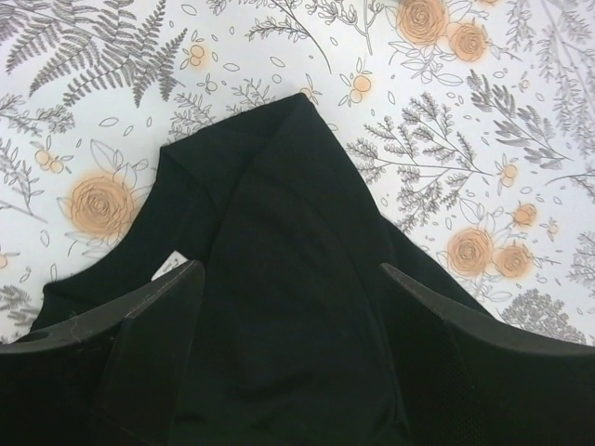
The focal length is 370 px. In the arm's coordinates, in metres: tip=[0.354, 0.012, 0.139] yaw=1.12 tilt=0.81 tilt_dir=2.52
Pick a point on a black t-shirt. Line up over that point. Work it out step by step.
Black t-shirt: pixel (258, 197)
Spot straight below the gripper: (262, 238)
Error right in the picture ≈ -0.003 m
Error up in the picture ≈ 0.030 m
Picture right, in the arm's axes = (cos(yaw), sin(yaw)) = (cos(1.12), sin(1.12)) = (0.436, 0.900)
Picture up, in the arm's axes = (-sin(yaw), cos(yaw)) = (-0.900, 0.436)
Move = error right · picture right + error up · picture up = -0.003 · (0.436, 0.900) + 0.030 · (-0.900, 0.436) = (-0.028, 0.010) m
New position = tip + move = (0.354, 0.012) + (-0.028, 0.010) = (0.326, 0.022) m
Length of the move = √((-0.028)² + 0.010²) = 0.030 m
Lined up already (within 0.02 m)? 0.030 ≥ 0.02, so no
